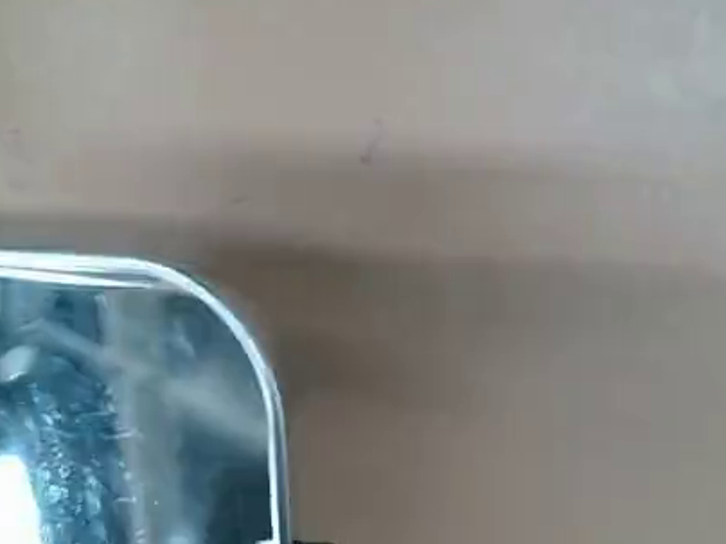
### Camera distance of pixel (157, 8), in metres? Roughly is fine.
It's 0.34 metres away.

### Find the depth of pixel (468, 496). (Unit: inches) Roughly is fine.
It's about 14 inches away.

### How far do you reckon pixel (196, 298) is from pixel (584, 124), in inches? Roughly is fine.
It's about 9 inches.

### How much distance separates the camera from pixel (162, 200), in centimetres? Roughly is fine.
Estimated at 36 centimetres.

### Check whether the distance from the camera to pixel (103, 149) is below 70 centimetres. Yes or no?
yes

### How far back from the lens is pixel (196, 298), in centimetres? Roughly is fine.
The depth is 13 centimetres.

